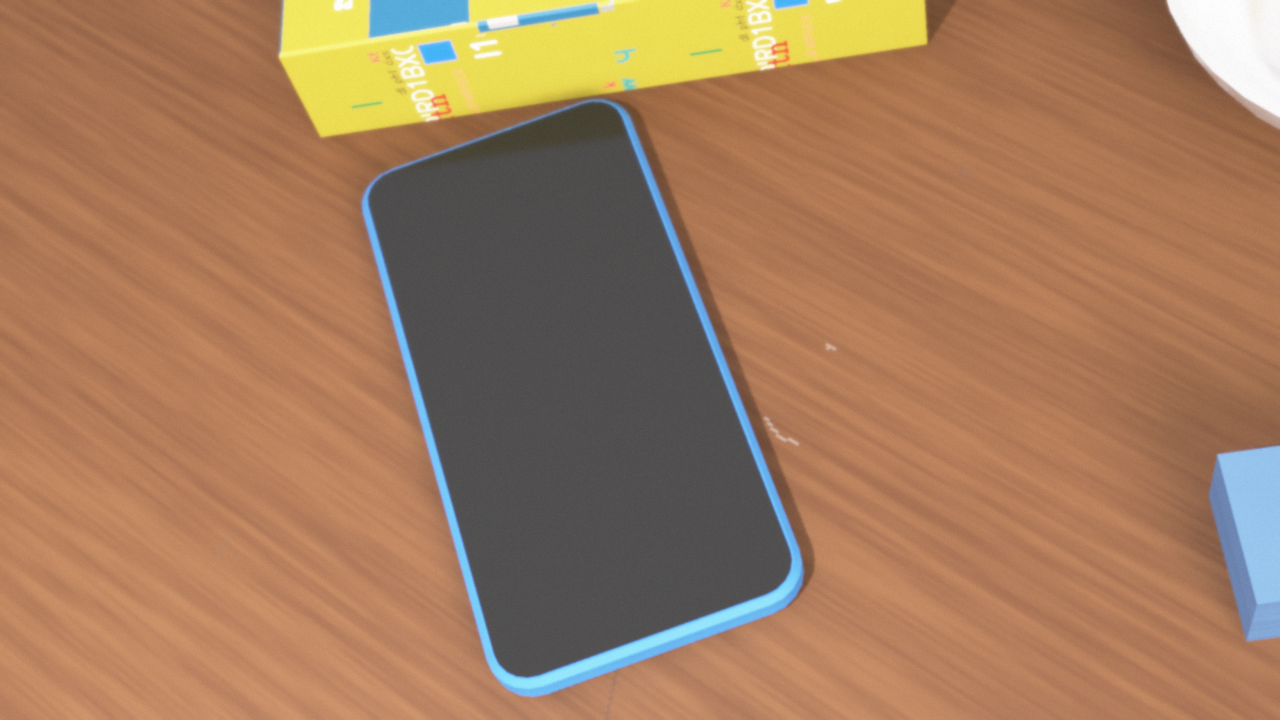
the phone near <575, 401> depth value ... 45.0 cm
the spot at pixel <237, 347> depth ... 48.5 cm
the spot at pixel <1279, 60> camera depth ... 47.0 cm
the spot at pixel <539, 622> distance to camera ... 42.2 cm
the spot at pixel <931, 658> distance to camera ... 41.0 cm
line length the spot at pixel <539, 622> to the phone near <575, 401> ... 5.7 cm
